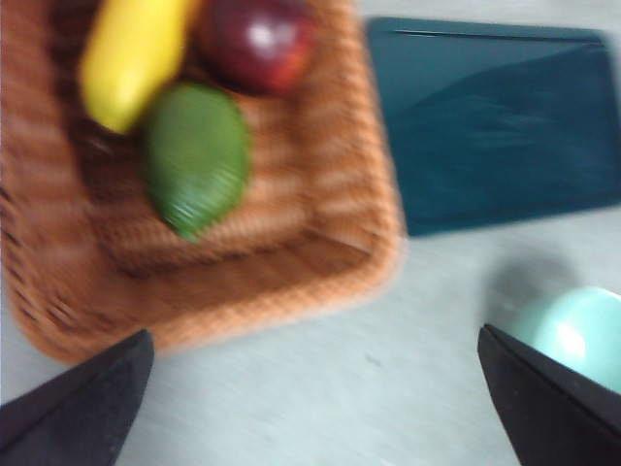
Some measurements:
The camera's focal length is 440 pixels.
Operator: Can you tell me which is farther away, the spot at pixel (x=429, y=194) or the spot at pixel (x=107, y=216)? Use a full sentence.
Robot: Comparing the spot at pixel (x=107, y=216) and the spot at pixel (x=429, y=194), the more distant object is the spot at pixel (x=429, y=194).
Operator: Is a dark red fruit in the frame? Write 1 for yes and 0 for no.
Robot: 1
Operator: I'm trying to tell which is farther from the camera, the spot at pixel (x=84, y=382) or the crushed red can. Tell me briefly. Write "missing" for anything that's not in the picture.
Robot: missing
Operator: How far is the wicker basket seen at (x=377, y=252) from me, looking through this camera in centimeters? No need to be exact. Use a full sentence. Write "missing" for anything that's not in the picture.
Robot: Measured from the camera, the wicker basket seen at (x=377, y=252) is 26 cm away.
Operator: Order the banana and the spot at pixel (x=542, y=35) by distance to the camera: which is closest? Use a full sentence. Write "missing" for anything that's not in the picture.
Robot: Comparing the banana and the spot at pixel (x=542, y=35), the smaller distance from the camera belongs to the banana.
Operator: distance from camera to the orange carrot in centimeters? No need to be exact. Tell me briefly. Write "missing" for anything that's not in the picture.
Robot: missing
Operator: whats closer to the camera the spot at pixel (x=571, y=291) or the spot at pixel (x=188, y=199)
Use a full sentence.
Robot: Between the spot at pixel (x=571, y=291) and the spot at pixel (x=188, y=199), the one that comes first in depth is the spot at pixel (x=188, y=199).
